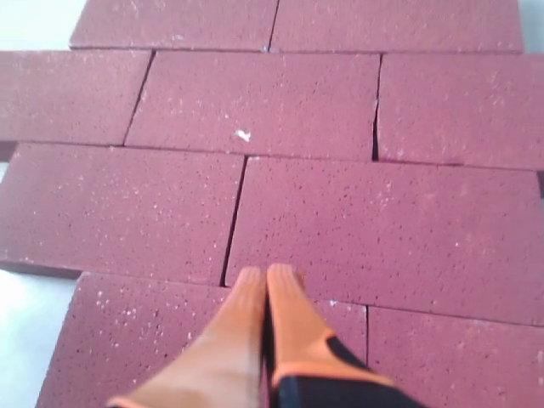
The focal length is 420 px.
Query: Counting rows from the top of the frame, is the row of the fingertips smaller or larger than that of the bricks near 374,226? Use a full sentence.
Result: The row number is larger for the fingertips.
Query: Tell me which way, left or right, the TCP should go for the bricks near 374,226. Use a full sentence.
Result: Aligning the TCP with the bricks near 374,226 requires a shift to the right.
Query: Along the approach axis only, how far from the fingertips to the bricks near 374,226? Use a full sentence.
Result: The forward distance from the fingertips along the gripper's pointing direction to the bricks near 374,226 is 7.8 in.
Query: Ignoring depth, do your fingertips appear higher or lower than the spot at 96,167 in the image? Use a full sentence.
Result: In the image, the fingertips appear lower than the spot at 96,167.
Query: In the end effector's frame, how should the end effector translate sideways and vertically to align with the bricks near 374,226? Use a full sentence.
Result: In the gripper's own frame, pointing the fingers straight at the bricks near 374,226 calls for a shift of 3.4 in right and 2.9 in down.
